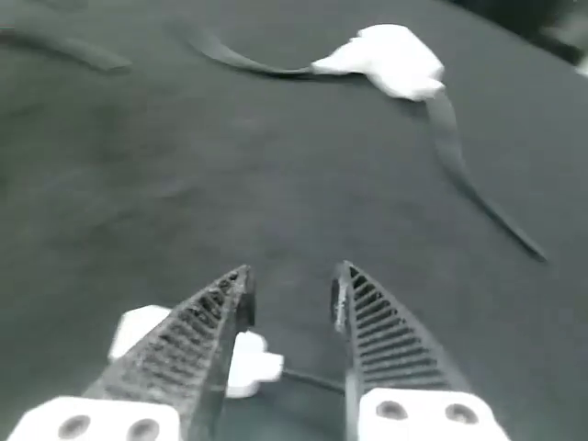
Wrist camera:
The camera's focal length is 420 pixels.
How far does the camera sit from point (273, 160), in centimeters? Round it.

I'd estimate 25 cm.

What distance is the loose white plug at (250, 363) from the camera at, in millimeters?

The depth is 178 mm.

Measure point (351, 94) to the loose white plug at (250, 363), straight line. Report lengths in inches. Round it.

8 in

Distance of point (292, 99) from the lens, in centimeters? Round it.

Looks like 28 cm.

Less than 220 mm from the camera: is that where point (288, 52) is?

no

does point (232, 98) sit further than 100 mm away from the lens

yes

